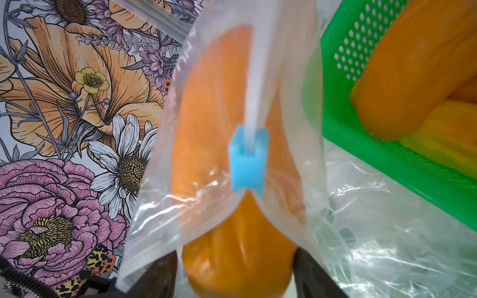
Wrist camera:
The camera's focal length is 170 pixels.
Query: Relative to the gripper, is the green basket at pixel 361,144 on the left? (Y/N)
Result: N
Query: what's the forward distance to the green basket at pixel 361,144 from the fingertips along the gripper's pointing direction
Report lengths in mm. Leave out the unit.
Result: 68
